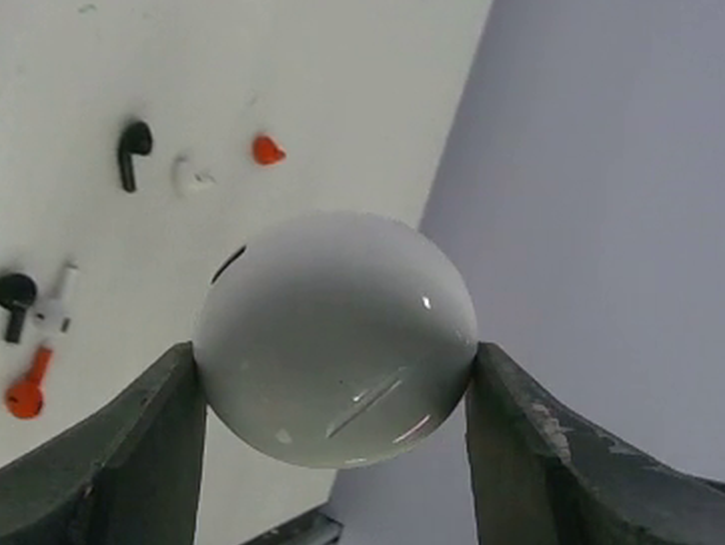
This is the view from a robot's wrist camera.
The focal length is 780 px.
[request] Distance of the surface at (325, 291) relative to the surface at (283, 497)? Roughly is fine. Reply in plain English.
[reply] A straight line from the surface at (283, 497) to the surface at (325, 291) would be 568 mm long.
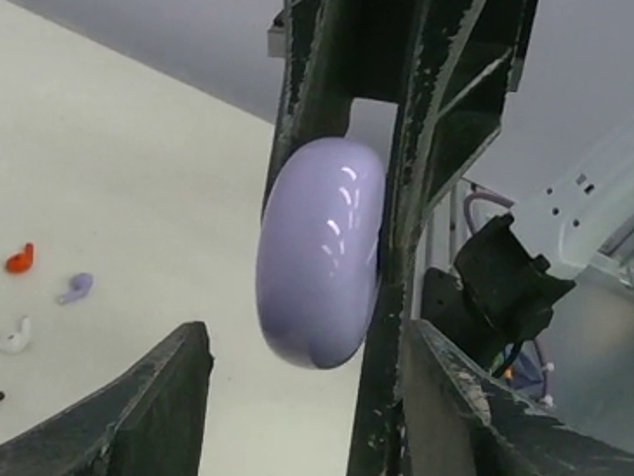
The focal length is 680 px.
[request] Distance of the surface at (124, 282) relative to the surface at (226, 92)? Roughly is fine. Reply in plain English.
[reply] A straight line from the surface at (226, 92) to the surface at (124, 282) would be 387 mm long.
